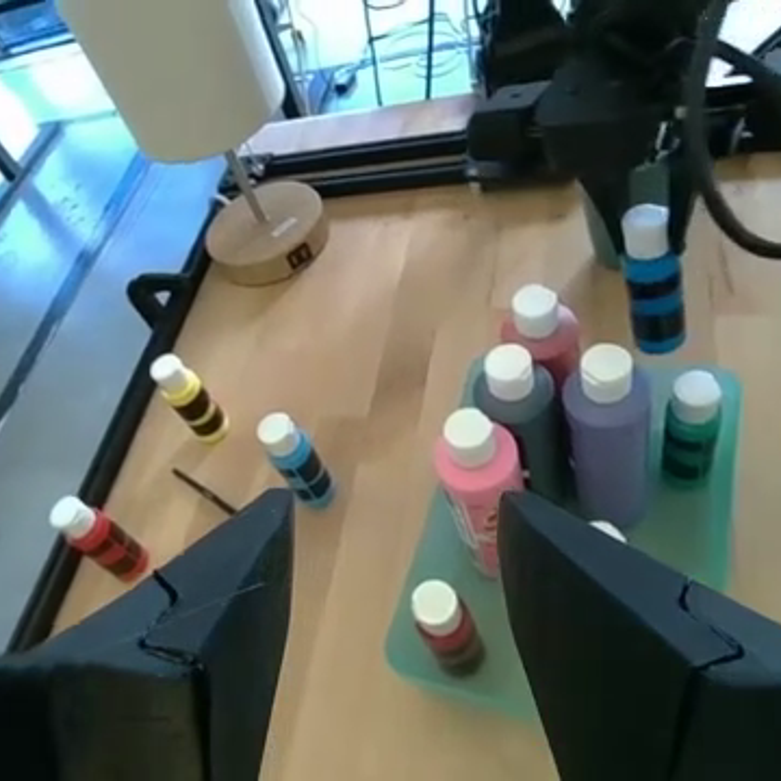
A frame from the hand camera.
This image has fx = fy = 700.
Which side of the green bottle near column 697, row 393 do I nudge, right or left, so it ends up farther from the middle of the image?
[A] right [B] left
-> [B] left
Which half of the photo could be discarded by mistake without losing the green bottle near column 697, row 393, right or left?
[A] right [B] left
-> [B] left
To guard the purple bottle near column 610, row 389 against a sideways collision with the pink bottle near column 476, row 452, on which side of the purple bottle near column 610, row 389 should a bumper go, right or left?
[A] right [B] left
-> [B] left
If I push the purple bottle near column 610, row 389 from its left side, will it move away from the centre or toward the centre of the photo?
[A] toward the centre [B] away from the centre
-> [B] away from the centre
